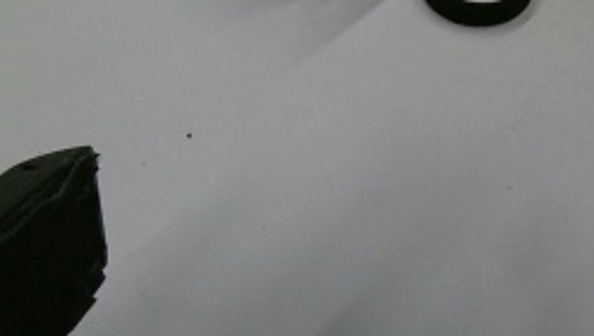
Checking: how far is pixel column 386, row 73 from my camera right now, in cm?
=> 17.8 centimeters.
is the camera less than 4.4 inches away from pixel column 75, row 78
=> No.
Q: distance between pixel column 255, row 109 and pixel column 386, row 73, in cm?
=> 4.7 centimeters.
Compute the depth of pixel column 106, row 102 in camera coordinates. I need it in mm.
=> 192 millimeters.
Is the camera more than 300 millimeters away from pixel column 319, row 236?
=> No.
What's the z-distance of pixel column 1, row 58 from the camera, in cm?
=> 21.6 centimeters.
